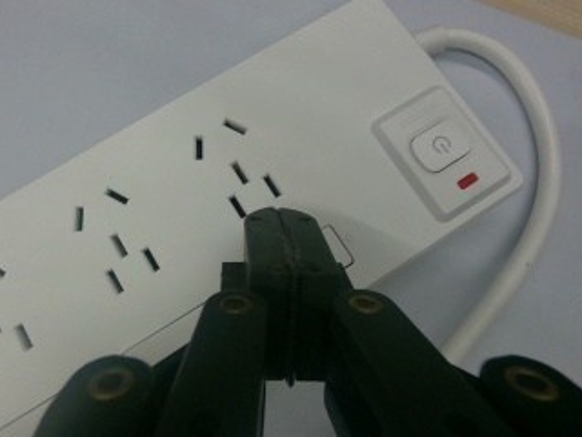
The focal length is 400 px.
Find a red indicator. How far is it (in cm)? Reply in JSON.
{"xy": [464, 182], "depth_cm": 12.2}
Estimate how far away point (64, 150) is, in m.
0.16
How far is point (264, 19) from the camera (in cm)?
16.9
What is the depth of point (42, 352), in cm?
11.7
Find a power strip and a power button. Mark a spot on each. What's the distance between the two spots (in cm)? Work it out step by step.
Power strip: pixel (331, 132), depth ≈ 13.0 cm
Power button: pixel (441, 142), depth ≈ 12.5 cm
Offset in the image plane ≈ 3.4 cm
Depth offset = 13.0 − 12.5 = 0.5 cm
Distance = √(offset in the image plane² + depth offset²) = √(3.4² + 0.5²) = 3.4 cm
